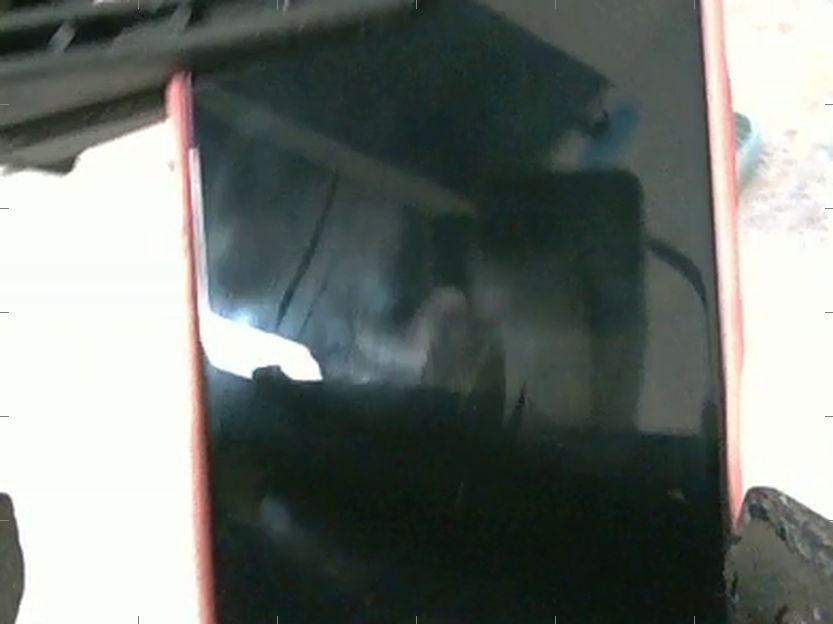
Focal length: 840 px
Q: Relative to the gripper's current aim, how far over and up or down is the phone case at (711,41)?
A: 0.040 meters to the right and 0.050 meters up
